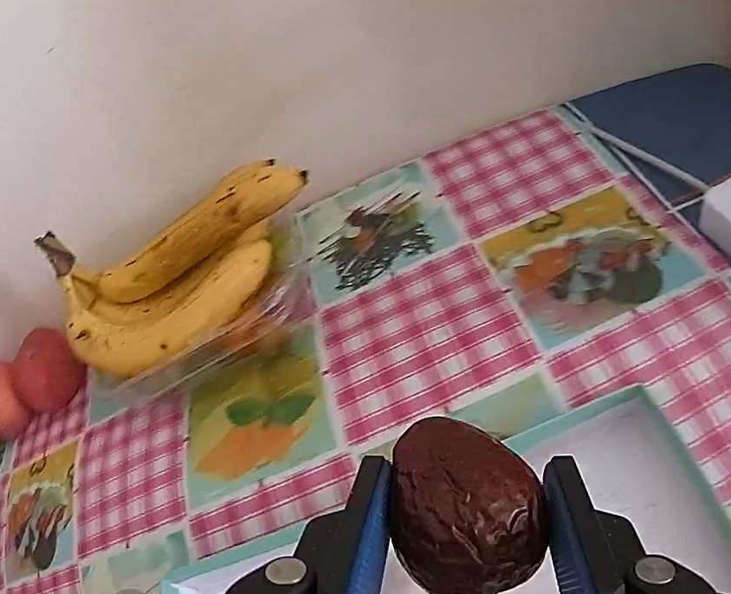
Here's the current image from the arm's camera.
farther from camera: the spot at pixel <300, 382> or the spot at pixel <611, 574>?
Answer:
the spot at pixel <300, 382>
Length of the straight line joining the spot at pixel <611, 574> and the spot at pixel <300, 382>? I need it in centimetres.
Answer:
28.7 cm
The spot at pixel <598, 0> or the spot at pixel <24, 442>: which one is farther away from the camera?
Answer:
the spot at pixel <24, 442>
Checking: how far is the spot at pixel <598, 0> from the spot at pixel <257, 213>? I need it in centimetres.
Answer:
33.6 cm
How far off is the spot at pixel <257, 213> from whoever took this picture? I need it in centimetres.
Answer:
34.8 cm
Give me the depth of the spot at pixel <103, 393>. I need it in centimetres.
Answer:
43.6 cm
